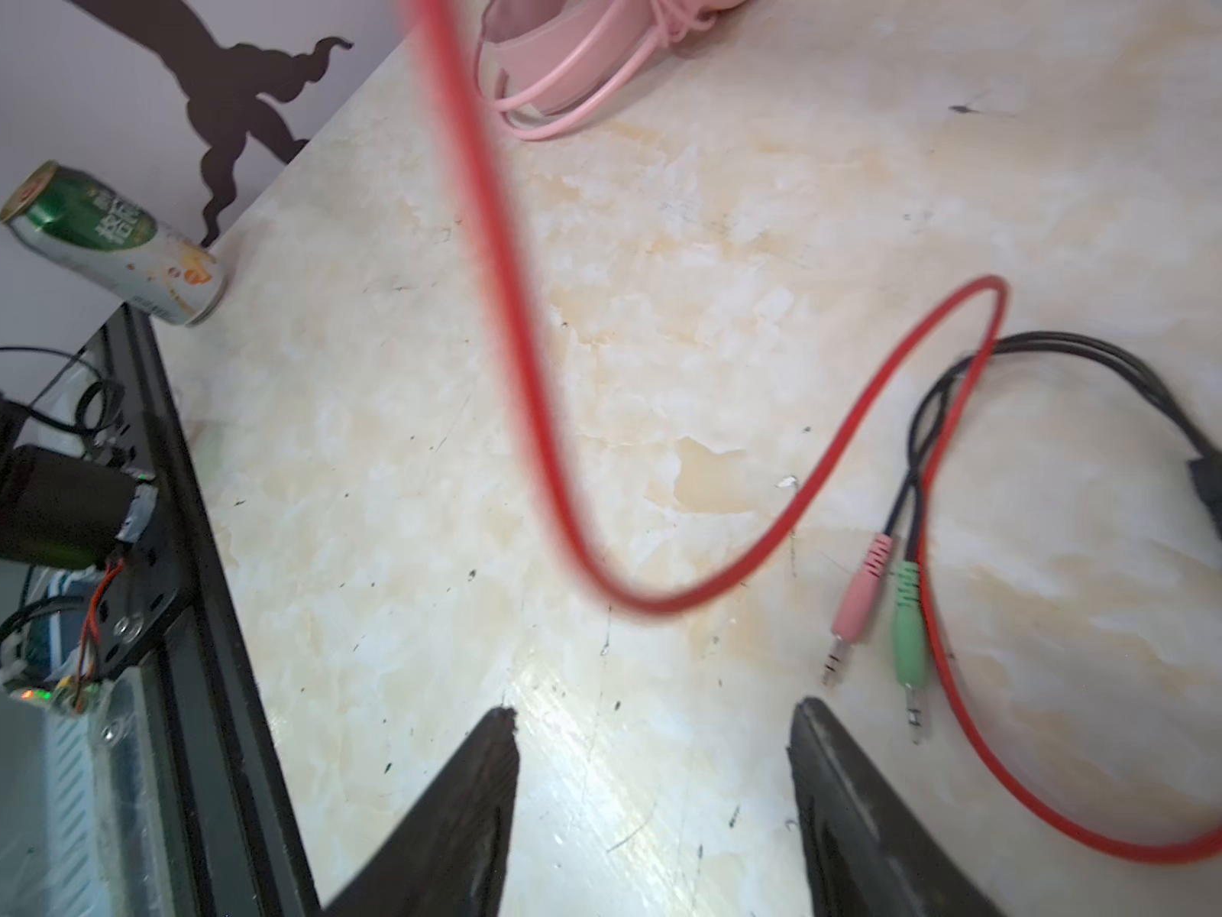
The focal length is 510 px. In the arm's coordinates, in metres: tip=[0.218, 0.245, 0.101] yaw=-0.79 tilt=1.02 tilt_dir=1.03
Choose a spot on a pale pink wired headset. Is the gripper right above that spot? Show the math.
Pale pink wired headset: at (568, 49)
Where the gripper would land: (748, 731)
Offset right in the image ≈ -0.059 m
Offset up in the image ≈ 0.326 m
Image right, in the arm's axes = (cos(yaw), sin(yaw)) = (cos(-0.79), sin(-0.79)) = (0.704, -0.710)
Image up, in the arm's axes = (-sin(yaw), cos(yaw)) = (0.710, 0.704)
Move = offset right × image right + offset up × image up = -0.059 × (0.704, -0.710) + 0.326 × (0.710, 0.704) = (0.190, 0.271) m
Goal = tip + move = (0.218, 0.245) + (0.190, 0.271) = (0.408, 0.516) m
Distance to move = √(0.190² + 0.271²) = 0.331 m
Lined up (within 0.02 m)? 0.331 ≥ 0.02, so no
